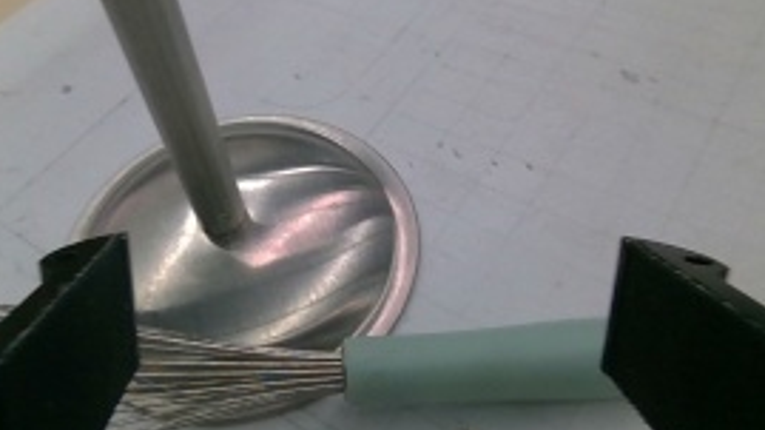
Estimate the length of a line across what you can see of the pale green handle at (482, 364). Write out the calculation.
Actual span ≈ 2.1 cm
Opposite edges: (482, 330), (483, 399)
Span in the image = √((483 - 482)² + (399 - 330)²) = 69 px
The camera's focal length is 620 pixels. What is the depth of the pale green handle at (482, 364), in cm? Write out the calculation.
Distance = focal length · actual span / span in the image = 620 · 2.1 / 69 = 18.9 cm
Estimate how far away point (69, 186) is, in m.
0.29
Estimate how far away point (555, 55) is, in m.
0.30
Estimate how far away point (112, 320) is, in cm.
9.3
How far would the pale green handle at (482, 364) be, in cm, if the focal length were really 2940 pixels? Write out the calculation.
Distance = focal length · actual span / span in the image = 2940 · 2.1 / 69 = 89.5 cm
